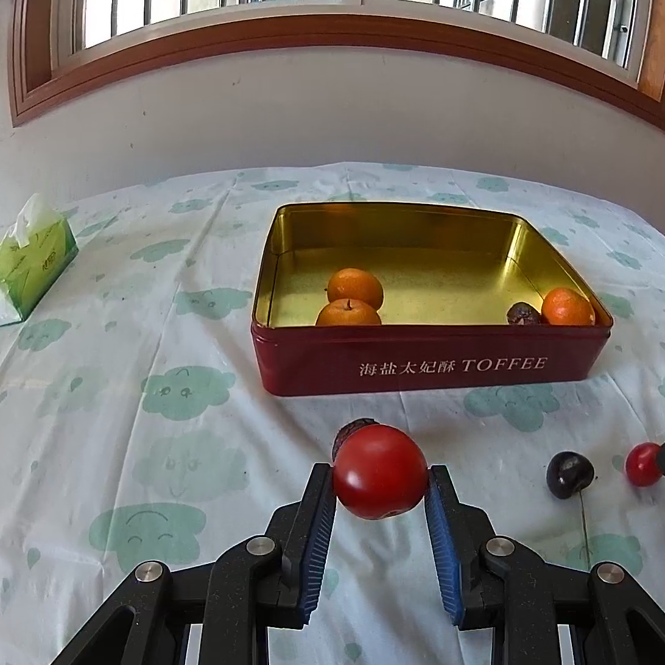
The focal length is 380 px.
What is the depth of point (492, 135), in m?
0.613
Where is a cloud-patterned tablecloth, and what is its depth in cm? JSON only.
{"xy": [72, 392], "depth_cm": 20.3}
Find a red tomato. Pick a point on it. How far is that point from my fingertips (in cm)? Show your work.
Where the fingertips would meet: pixel (379, 475), depth ≈ 13.1 cm
Red tomato: pixel (380, 480), depth ≈ 10.7 cm
Ahead = object depth - fingertip depth = 10.7 - 13.1 = -2.4 cm
Right of the fingertips ≈ 0.0 cm
Down from the fingertips ≈ -0.5 cm
Distance = sqrt(ahead^2 + right^2 + down^2) = sqrt((-2.4)^2 + 0.0^2 + (-0.5)^2) = 2.5 cm
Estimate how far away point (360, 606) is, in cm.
14.3
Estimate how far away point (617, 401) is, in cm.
23.9
